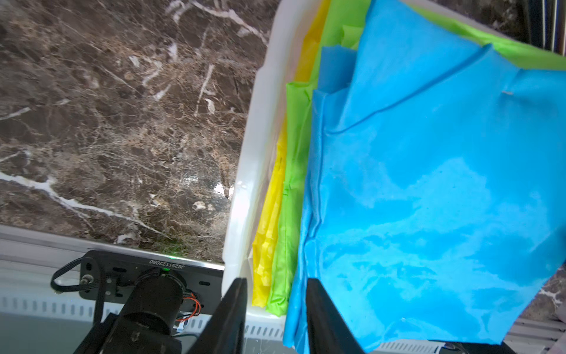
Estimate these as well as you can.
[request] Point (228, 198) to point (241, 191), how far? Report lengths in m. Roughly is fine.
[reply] 0.12
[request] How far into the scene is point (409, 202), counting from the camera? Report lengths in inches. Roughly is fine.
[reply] 5
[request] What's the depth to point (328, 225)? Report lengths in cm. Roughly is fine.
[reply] 13
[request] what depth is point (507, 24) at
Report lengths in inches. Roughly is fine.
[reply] 10
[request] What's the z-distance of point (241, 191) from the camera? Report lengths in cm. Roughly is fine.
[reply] 15
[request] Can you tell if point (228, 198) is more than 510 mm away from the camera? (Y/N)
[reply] N
